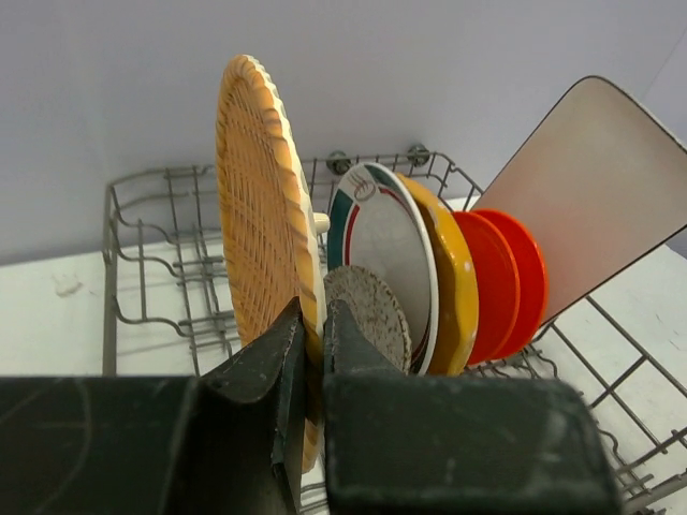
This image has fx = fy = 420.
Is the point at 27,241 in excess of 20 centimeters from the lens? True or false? true
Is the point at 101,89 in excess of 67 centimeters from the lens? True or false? false
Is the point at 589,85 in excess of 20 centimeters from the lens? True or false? true
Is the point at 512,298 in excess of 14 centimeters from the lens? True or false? true
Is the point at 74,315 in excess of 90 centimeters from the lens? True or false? false
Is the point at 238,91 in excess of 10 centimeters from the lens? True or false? true
